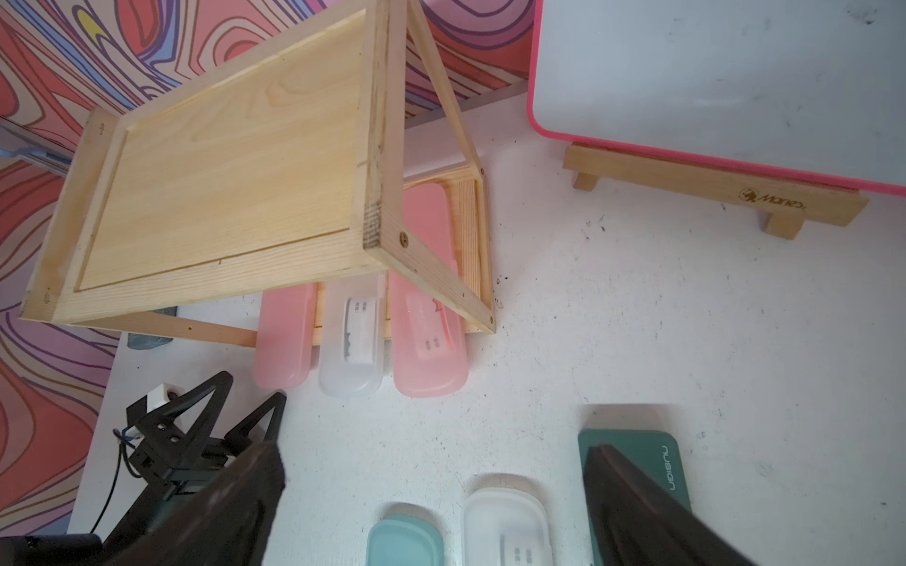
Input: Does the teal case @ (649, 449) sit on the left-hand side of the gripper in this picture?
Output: No.
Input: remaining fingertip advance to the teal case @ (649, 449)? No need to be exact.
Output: Approximately 0.10 m.
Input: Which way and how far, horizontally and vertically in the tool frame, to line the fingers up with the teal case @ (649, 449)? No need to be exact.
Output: 0.16 m to the right, 0.12 m down.
